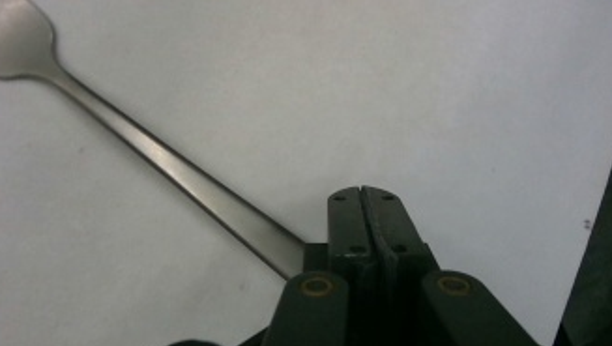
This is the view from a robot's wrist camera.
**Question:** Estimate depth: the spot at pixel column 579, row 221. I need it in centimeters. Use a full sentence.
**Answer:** The camera is separated from the spot at pixel column 579, row 221 by 12 centimeters.

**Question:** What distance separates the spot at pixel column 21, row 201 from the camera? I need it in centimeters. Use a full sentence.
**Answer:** From the viewpoint of this photo, the spot at pixel column 21, row 201 is 11 centimeters away.

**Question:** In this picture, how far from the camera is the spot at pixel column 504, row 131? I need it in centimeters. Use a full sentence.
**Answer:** The spot at pixel column 504, row 131 appears at a camera distance of 13 centimeters.

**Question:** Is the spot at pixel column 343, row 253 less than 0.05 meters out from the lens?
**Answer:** no

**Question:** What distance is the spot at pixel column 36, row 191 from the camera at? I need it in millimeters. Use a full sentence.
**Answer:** In this image, the depth of the spot at pixel column 36, row 191 is roughly 110 millimeters.

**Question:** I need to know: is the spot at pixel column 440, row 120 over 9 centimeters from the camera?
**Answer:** yes

